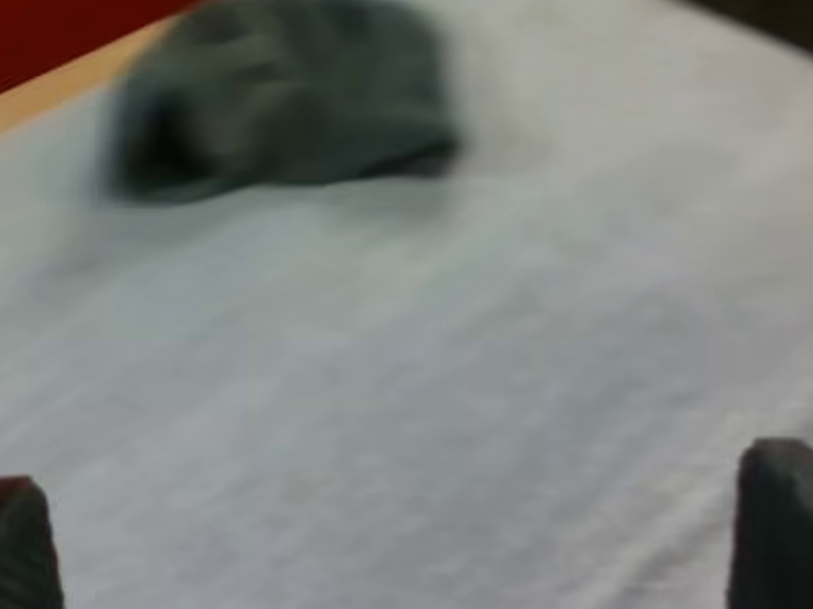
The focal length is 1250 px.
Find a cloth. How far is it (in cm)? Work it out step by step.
Pixel: (300, 87)
Edge pixels: (117, 106), (441, 71)
Size in the image = sqrt((441 - 117)^2 + (106 - 71)^2) = 326 px
Real size ≈ 17.5 cm
Depth = focal length * real size / size in the image = 1250 * 17.5 / 326 = 67.1 cm
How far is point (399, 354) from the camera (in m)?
0.547
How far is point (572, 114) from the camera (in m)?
0.659
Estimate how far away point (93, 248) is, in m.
0.623
